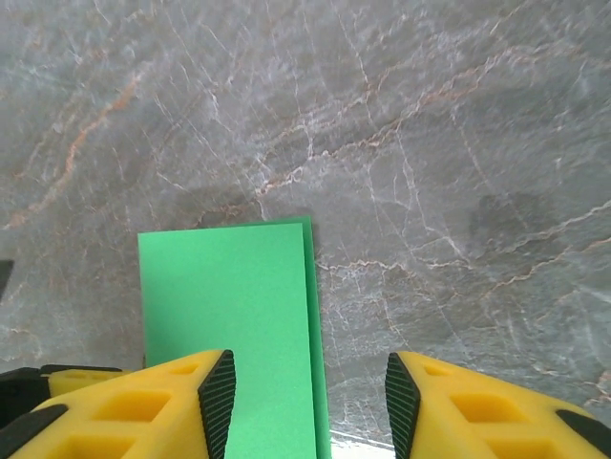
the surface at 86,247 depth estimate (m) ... 0.241
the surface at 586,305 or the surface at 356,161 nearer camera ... surface at 586,305
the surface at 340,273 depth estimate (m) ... 0.161
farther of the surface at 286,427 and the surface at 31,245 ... surface at 31,245
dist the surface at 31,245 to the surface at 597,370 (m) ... 0.336
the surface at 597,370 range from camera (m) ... 0.120
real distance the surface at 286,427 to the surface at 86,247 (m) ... 0.174
